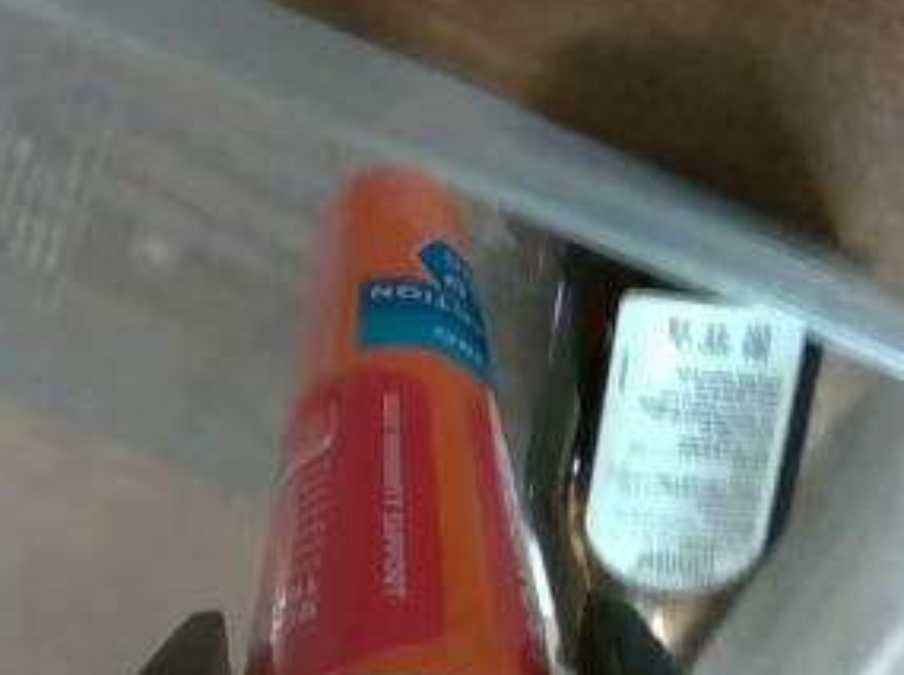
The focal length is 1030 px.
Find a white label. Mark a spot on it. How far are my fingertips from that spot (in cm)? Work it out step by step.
Where the fingertips would meet: at (359, 669), depth ≈ 9.5 cm
White label: at (705, 356), depth ≈ 18.8 cm
Forward = object depth - fingertip depth = 18.8 - 9.5 = 9.3 cm
Right of the fingertips ≈ 6.3 cm
Down from the fingertips ≈ -2.3 cm
Distance = sqrt(forward^2 + right^2 + down^2) = sqrt(9.3^2 + 6.3^2 + (-2.3)^2) = 11.5 cm
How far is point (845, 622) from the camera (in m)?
0.26
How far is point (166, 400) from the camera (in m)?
0.25
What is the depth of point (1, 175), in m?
0.23
